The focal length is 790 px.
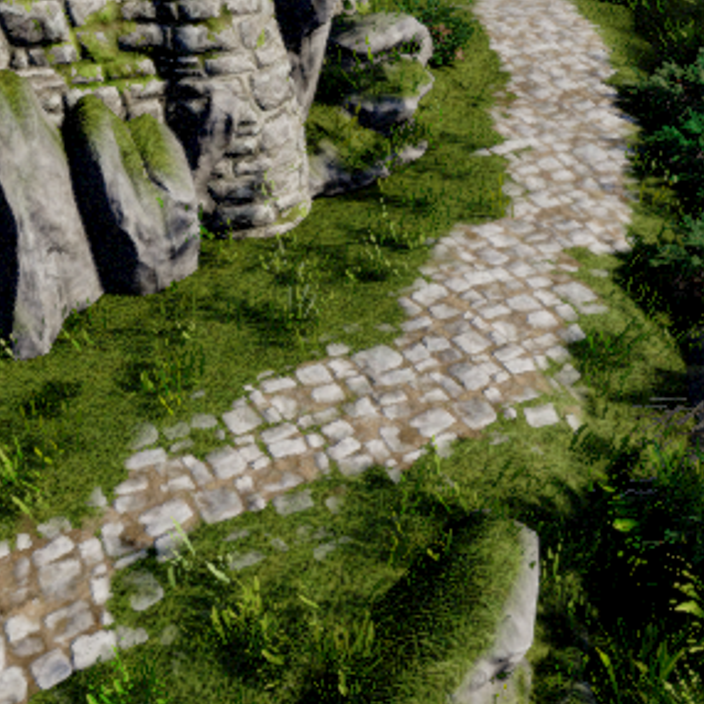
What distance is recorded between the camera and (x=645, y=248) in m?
11.1

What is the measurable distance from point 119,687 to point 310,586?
5.38 feet

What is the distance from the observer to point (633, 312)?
9.98 meters

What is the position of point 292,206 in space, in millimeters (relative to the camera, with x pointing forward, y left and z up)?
(10681, 855, 2036)

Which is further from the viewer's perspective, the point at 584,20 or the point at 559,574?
the point at 584,20

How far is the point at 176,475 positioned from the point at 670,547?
14.8 ft

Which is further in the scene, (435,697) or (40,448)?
(40,448)

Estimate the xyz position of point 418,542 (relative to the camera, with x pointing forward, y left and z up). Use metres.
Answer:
(6.88, -0.52, -1.56)

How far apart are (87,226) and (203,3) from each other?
2.97m

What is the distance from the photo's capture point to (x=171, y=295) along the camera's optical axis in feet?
30.5

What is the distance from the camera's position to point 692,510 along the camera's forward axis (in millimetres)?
6950

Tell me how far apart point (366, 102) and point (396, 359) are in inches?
203

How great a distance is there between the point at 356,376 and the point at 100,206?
3562 millimetres

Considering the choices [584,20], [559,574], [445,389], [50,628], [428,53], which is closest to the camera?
[50,628]

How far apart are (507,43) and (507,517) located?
38.2 feet

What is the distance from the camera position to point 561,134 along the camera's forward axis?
13.2 m

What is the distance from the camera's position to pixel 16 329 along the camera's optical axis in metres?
8.22

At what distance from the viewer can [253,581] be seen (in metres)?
6.45

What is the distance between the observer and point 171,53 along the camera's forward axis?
9.17m

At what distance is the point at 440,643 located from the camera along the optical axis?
5826 mm

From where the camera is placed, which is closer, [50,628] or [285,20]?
[50,628]

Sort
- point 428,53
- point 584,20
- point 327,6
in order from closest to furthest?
point 327,6, point 428,53, point 584,20

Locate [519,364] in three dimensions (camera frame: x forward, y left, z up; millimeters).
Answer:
(8776, -1751, -87)
